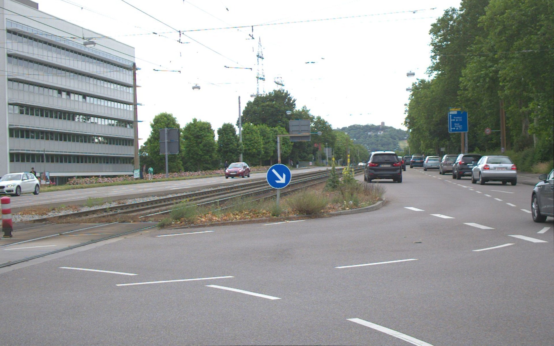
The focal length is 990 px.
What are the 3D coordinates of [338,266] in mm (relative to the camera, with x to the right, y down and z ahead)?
(851, 1307, 13365)

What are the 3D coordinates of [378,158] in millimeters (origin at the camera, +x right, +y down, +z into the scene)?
(5177, -571, 49599)

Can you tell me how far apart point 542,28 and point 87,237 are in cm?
4765

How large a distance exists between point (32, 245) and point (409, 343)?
11112 millimetres

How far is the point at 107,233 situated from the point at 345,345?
12.7m

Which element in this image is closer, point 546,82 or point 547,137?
point 546,82

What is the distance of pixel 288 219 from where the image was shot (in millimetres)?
22497

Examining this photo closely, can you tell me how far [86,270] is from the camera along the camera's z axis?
43.6 ft

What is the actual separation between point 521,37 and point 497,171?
56.5 feet

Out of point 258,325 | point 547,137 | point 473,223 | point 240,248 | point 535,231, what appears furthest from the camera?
point 547,137

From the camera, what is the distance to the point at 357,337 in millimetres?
8188

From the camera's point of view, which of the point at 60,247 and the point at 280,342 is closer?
the point at 280,342

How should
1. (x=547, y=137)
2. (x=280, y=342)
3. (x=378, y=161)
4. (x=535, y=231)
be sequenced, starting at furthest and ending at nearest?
1. (x=547, y=137)
2. (x=378, y=161)
3. (x=535, y=231)
4. (x=280, y=342)

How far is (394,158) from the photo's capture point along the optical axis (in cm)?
4936

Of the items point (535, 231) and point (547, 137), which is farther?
point (547, 137)

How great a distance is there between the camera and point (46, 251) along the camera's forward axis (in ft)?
53.6

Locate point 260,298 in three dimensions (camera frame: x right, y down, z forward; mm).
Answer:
(-150, 1351, 10417)

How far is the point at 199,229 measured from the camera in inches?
806

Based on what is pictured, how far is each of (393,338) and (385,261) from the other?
5873 millimetres

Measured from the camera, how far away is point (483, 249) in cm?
1547

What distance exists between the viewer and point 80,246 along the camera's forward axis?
16991 millimetres

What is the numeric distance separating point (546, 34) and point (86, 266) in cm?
5294

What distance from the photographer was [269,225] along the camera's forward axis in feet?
68.9
